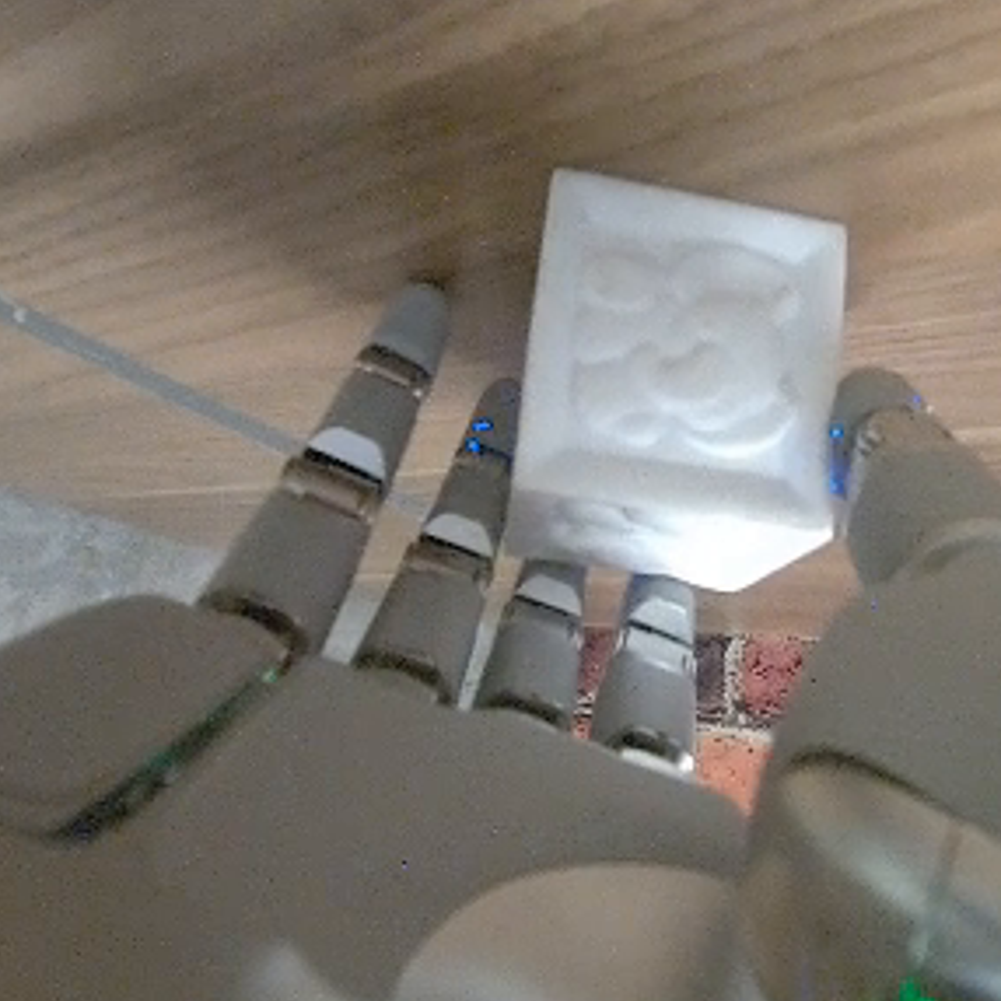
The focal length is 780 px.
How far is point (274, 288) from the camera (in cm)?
18.1
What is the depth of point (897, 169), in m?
0.125
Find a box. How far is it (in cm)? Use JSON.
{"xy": [677, 372], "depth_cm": 11.8}
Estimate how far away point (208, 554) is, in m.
0.514
